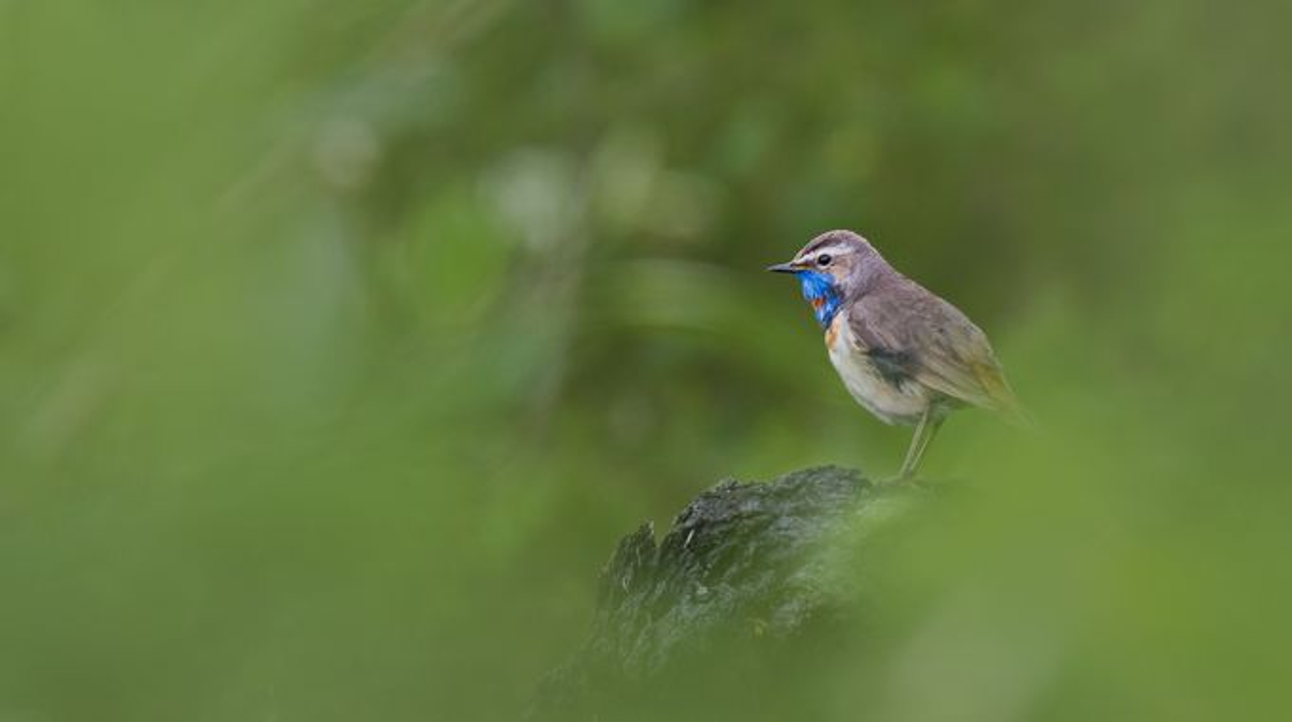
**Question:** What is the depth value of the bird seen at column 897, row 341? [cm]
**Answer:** 123.0 cm

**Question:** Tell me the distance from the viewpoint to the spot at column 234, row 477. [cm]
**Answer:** 65.3 cm

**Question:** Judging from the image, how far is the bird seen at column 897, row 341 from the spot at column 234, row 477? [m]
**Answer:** 0.608 m

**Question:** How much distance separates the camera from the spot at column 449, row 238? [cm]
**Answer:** 118.7 cm

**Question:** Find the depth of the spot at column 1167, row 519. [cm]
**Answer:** 59.1 cm

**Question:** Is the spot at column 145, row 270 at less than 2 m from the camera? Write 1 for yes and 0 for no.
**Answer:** 1

